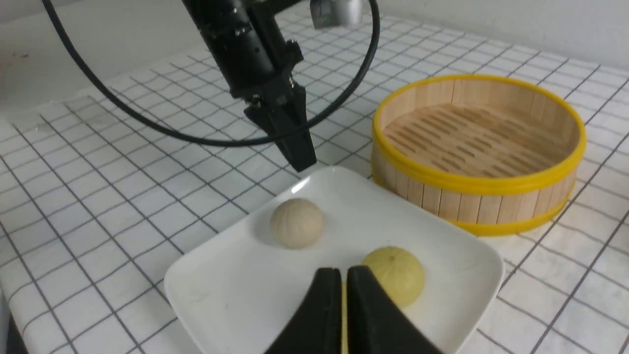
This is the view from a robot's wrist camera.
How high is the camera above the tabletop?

~33.2 cm

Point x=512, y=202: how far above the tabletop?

~4.3 cm

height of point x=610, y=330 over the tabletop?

~0.0 cm

